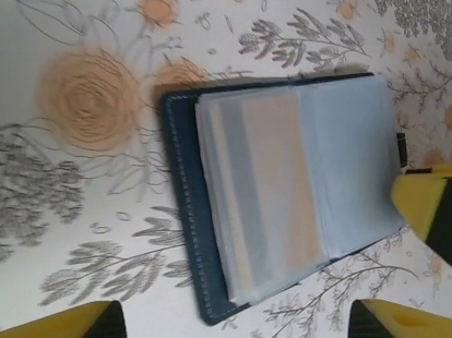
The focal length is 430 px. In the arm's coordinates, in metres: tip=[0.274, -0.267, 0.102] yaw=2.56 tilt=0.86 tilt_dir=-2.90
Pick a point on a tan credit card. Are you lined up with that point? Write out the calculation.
Tan credit card: pixel (274, 186)
Where the gripper would land, going straight down: (96, 281)
Offset right in the image ≈ 0.083 m
Offset up in the image ≈ 0.038 m
Image right, in the arm's axes = (cos(yaw), sin(yaw)) = (cos(2.56), sin(2.56)) = (-0.836, 0.549)
Image up, in the arm's axes = (-sin(yaw), cos(yaw)) = (-0.549, -0.836)
Move = offset right × image right + offset up × image up = 0.083 × (-0.836, 0.549) + 0.038 × (-0.549, -0.836) = (-0.090, 0.014) m
Goal = tip + move = (0.274, -0.267) + (-0.090, 0.014) = (0.184, -0.253) m
Length of the move = √((-0.090)² + 0.014²) = 0.091 m
Lined up (within 0.02 m)? 0.091 ≥ 0.02, so no
